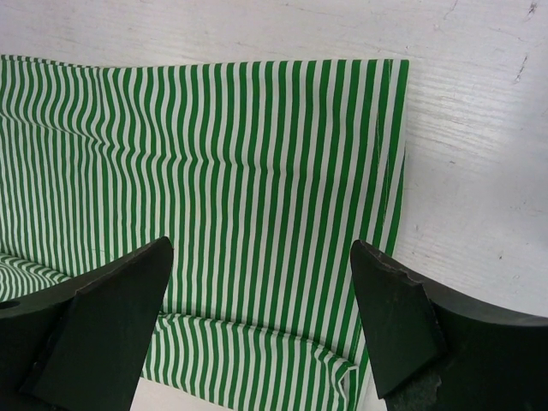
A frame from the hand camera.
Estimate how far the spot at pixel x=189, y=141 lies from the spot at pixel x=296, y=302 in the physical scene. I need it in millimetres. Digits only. 152
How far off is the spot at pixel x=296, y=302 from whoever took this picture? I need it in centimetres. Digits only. 26.7
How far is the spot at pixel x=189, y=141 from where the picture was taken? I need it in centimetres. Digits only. 26.2
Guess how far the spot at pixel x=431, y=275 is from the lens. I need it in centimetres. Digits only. 22.9
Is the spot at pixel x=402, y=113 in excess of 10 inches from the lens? No.
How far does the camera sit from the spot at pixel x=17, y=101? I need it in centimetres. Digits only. 30.5
